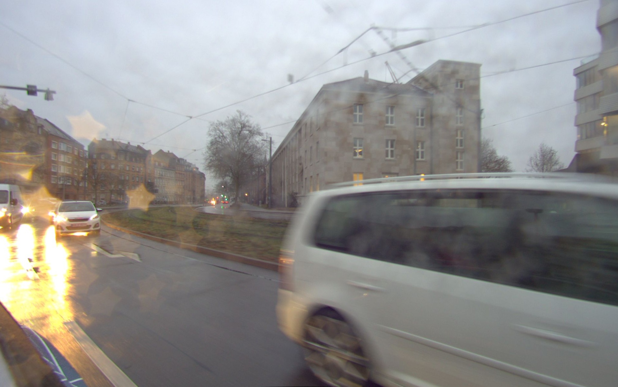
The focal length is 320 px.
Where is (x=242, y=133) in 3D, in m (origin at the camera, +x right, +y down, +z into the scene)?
(-11.23, -10.44, 58.86)

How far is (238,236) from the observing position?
473 inches

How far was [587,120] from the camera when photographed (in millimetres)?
44865

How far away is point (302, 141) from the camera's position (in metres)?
44.3

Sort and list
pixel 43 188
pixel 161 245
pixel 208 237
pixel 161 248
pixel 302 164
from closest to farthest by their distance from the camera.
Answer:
pixel 161 248 → pixel 161 245 → pixel 208 237 → pixel 302 164 → pixel 43 188

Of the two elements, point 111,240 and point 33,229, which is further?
point 33,229

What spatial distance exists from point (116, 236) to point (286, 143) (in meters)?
47.0

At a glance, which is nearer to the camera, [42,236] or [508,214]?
[508,214]

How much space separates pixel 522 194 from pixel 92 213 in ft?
54.5

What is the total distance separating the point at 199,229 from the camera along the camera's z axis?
15101 mm

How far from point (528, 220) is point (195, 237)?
1129cm

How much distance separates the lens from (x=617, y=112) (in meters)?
26.3

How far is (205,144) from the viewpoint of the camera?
58944 mm

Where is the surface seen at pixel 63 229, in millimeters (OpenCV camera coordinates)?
(-10004, 1495, 13373)

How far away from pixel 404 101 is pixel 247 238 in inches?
355

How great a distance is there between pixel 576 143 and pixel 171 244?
57.5 meters

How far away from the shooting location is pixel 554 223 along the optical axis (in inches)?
65.2

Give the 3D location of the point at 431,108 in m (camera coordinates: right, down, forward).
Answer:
(0.87, -0.55, 2.19)

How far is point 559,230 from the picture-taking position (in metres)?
1.68

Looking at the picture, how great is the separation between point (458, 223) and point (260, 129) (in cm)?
5620

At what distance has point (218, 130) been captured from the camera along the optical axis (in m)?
59.5

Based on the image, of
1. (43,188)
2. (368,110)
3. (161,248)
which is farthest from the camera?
(43,188)
